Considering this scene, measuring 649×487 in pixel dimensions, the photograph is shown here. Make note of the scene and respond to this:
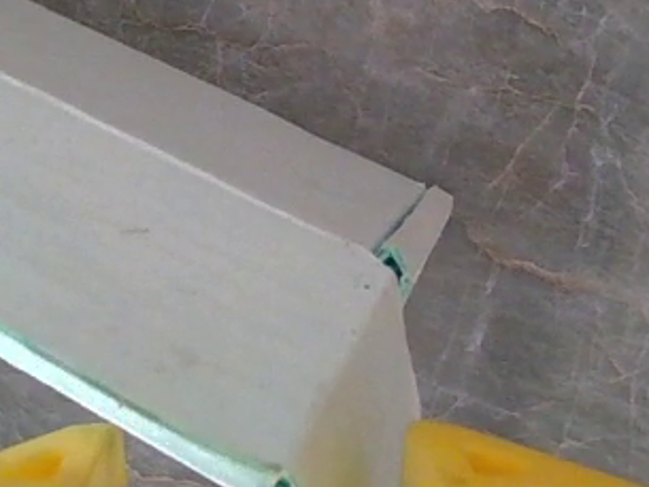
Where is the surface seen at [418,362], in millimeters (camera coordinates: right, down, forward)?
(24, 30, 224)

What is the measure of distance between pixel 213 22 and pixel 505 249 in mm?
95

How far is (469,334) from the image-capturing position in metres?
0.22

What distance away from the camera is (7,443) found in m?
0.26

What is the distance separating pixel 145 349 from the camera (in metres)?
0.09

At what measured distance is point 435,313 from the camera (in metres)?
0.22

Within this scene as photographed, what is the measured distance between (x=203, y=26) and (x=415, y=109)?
60 millimetres

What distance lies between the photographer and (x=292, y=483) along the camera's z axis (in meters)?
0.09

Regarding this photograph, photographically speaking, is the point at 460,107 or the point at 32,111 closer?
the point at 32,111

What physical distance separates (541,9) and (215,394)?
0.463 ft

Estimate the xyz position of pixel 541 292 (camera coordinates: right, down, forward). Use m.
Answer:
(0.053, 0.012, 0.212)

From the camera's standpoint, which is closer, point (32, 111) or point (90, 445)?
point (90, 445)

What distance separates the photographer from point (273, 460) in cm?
8.9

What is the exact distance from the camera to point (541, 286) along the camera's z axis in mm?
212

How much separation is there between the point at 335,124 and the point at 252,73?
2.6 centimetres

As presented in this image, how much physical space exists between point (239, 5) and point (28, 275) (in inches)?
5.27

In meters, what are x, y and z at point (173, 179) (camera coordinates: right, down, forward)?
(-0.021, -0.009, 0.113)

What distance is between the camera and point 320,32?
0.684ft

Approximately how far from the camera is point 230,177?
4.71 inches

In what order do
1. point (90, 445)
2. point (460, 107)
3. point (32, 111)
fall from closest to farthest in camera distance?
point (90, 445) → point (32, 111) → point (460, 107)

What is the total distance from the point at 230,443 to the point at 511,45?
141mm

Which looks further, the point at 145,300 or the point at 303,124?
the point at 303,124

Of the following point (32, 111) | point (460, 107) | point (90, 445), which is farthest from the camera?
point (460, 107)
